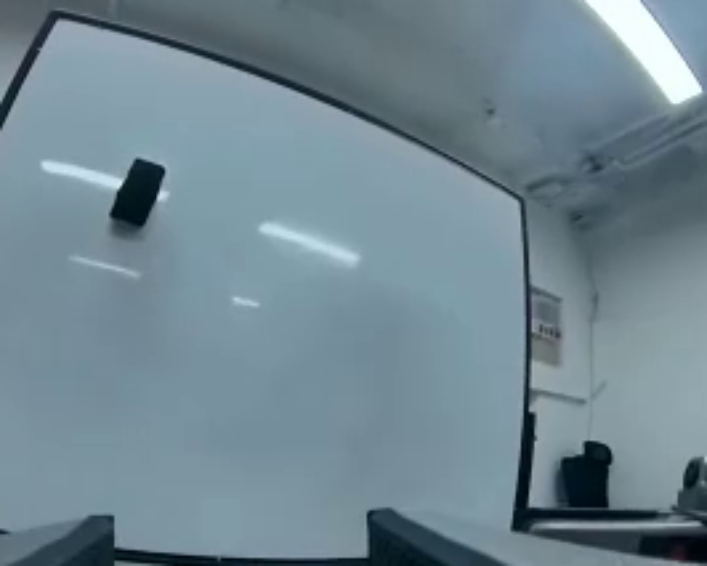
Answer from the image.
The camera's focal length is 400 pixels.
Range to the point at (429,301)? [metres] 0.865 metres
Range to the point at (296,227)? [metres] 0.725 metres
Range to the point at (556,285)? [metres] 3.373 metres
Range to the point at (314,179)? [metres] 0.775 metres
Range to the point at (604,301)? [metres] 3.510 metres
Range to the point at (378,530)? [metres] 0.087 metres
